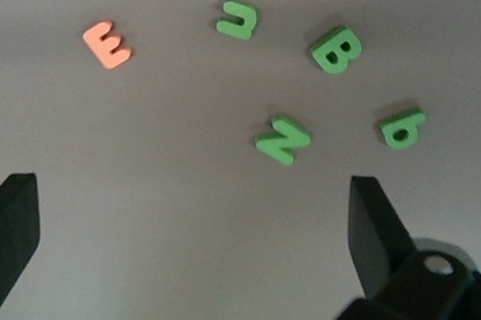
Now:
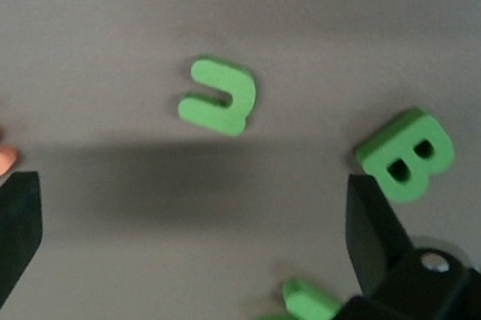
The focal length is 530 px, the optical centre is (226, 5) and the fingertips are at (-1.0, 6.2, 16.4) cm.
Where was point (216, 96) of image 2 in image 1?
[236, 20]
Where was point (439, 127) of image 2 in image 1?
[353, 35]
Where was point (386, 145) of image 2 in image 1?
[325, 44]
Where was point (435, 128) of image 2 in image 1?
[351, 36]
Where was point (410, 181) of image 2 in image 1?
[338, 63]
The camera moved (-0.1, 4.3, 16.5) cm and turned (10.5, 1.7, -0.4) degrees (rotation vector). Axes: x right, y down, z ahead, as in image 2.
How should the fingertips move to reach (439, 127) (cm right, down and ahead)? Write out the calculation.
Same point in image 1: (353, 35)
Lens distortion: small
With the camera's turn undone = (353, 35) rotated by (-10.5, -1.7, 0.4) degrees = (339, 135)
Disparity in x = 339 - 439 = -100 px
Pixels from centre = 339 - 226 = 113 px
Depth = (focal length * move right - pixels from centre * move ahead) / disparity = (530 * (-0.1) - 113 * 16.5) / (-100) = (-53 - 1864.5) / (-100) = -1917.5 / (-100) = 19.2 cm
Right of the camera = (x - centre x) * depth / focal length = (439 - 226) * 19.2 / 530 = 7.7 cm
Down from the camera = (y - centre y) * depth / focal length = (127 - 5) * 19.2 / 530 = 4.4 cm
Offset = (right, down, depth) - fingertips = (7.7, 4.4, 19.2) - (-1.0, 6.2, 16.4) = (8.7, -1.8, 2.8) cm
Is that point where the fingertips would close? no
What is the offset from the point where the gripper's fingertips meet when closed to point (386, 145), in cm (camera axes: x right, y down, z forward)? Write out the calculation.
Same point in image 1: (325, 44)
Lens distortion: small
With the camera's turn undone = (325, 44) rotated by (-10.5, -1.7, 0.4) degrees = (311, 144)
Disparity in x = 311 - 386 = -75 px
Pixels from centre = 311 - 226 = 85 px
Depth = (focal length * move right - pixels from centre * move ahead) / disparity = (530 * (-0.1) - 85 * 16.5) / (-75) = (-53 - 1402.5) / (-75) = -1455.5 / (-75) = 19.4 cm
Right of the camera = (x - centre x) * depth / focal length = (386 - 226) * 19.4 / 530 = 5.9 cm
Down from the camera = (y - centre y) * depth / focal length = (145 - 5) * 19.4 / 530 = 5.1 cm
Offset = (right, down, depth) - fingertips = (5.9, 5.1, 19.4) - (-1.0, 6.2, 16.4) = (6.9, -1.1, 3.0) cm
Is that point where the fingertips would close? no
